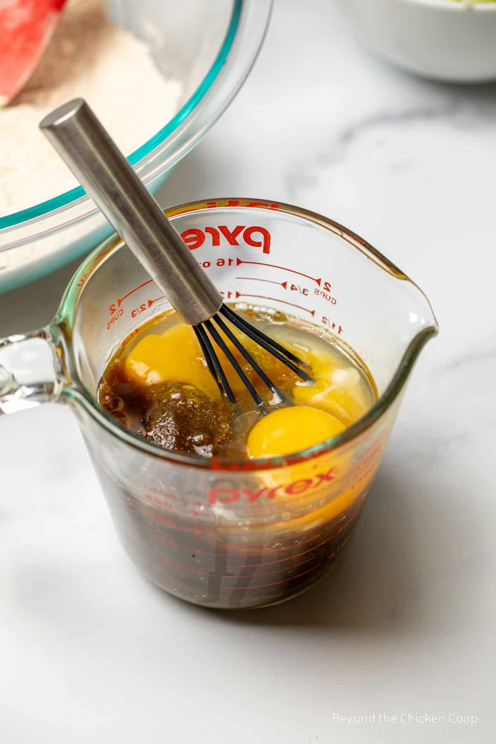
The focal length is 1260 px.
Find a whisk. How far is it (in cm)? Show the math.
Pixel: (160, 245)
Edge pixels: (55, 109), (287, 404)
Size in the image = sqrt((287 - 55)**2 + (404 - 109)**2) = 375 px
True size ~ 12.5 cm
Distance from the camera = focal length * true size / size in the image = 1260 * 12.5 / 375 = 42.0 cm
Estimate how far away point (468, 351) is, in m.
0.57
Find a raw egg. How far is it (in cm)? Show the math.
Pixel: (292, 431)
Edge pixels: (247, 442), (338, 419)
Size in the image = sqrt((338 - 247)**2 + (442 - 419)**2) = 94 px
True size ~ 3.4 cm
Distance from the camera = focal length * true size / size in the image = 1260 * 3.4 / 94 = 45.6 cm
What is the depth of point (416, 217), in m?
0.62
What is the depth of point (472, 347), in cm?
57.0
